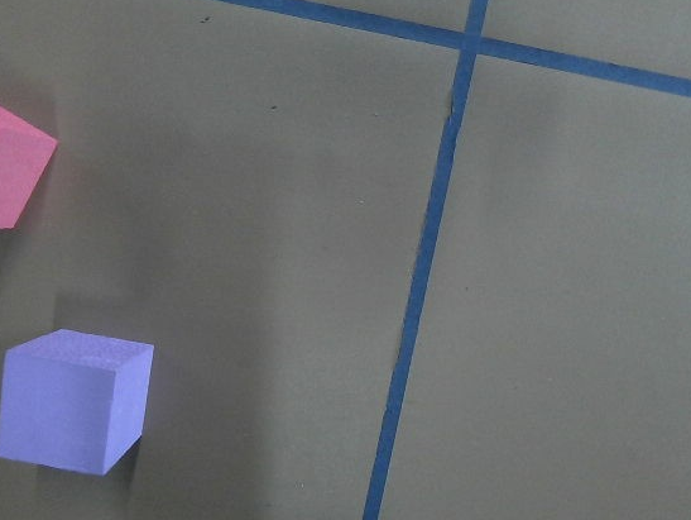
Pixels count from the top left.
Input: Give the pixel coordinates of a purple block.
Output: <71, 400>
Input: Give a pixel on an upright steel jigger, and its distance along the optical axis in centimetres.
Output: There isn't an upright steel jigger in this view.
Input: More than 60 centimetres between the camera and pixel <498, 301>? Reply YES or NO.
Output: NO
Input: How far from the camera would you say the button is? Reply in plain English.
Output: I don't see the button anywhere in the frame.
